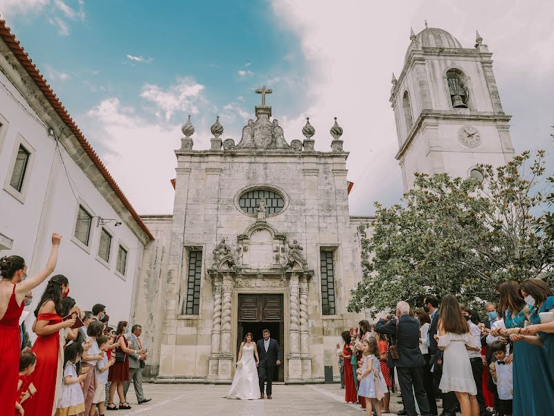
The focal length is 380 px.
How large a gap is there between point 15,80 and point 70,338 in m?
6.60

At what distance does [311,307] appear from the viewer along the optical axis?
16.8 metres

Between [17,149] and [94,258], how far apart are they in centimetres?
531

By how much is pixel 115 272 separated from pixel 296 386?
27.2 feet

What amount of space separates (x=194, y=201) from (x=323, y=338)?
8683mm

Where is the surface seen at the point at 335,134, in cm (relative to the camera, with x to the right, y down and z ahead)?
(313, -391, 2039)

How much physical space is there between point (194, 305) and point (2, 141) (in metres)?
10.8

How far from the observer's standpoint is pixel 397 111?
27.2 metres

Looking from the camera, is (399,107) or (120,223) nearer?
(120,223)

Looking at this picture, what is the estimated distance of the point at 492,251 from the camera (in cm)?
1101

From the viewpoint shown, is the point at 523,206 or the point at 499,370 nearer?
the point at 499,370

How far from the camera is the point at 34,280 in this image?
3.50m

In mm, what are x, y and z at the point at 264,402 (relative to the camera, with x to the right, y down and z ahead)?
(-310, 4695, 9204)

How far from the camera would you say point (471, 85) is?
75.5 ft

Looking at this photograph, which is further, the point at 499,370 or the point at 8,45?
the point at 8,45

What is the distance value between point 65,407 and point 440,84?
949 inches

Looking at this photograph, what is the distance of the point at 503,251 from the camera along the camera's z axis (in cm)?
1095

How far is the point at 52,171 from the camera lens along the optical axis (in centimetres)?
1033

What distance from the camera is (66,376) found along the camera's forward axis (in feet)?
16.8

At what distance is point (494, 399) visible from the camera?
6.51 metres

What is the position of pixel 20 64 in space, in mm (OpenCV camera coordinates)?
(-5670, -3175, 8424)

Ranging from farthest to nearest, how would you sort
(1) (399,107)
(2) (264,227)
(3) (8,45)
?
(1) (399,107)
(2) (264,227)
(3) (8,45)

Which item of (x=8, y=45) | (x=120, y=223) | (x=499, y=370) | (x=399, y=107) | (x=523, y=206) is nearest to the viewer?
(x=499, y=370)
